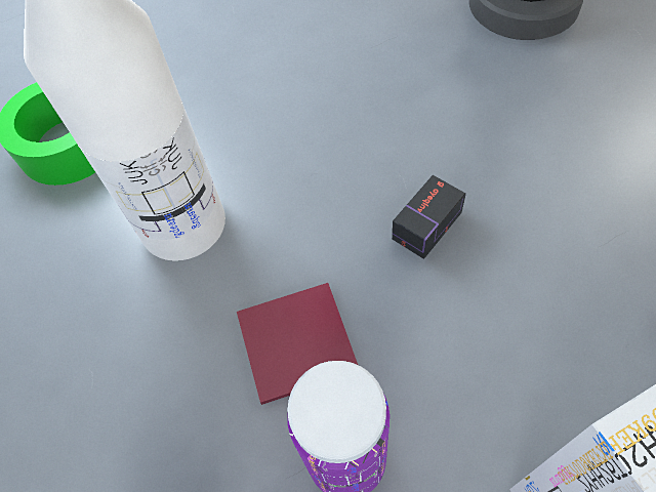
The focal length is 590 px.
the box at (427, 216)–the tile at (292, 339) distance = 17 centimeters
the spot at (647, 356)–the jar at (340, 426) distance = 31 centimeters
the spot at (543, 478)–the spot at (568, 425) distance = 12 centimeters
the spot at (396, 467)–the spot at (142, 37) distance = 37 centimeters
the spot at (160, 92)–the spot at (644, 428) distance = 37 centimeters
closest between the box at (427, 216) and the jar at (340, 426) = the jar
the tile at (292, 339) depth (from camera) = 52 centimeters
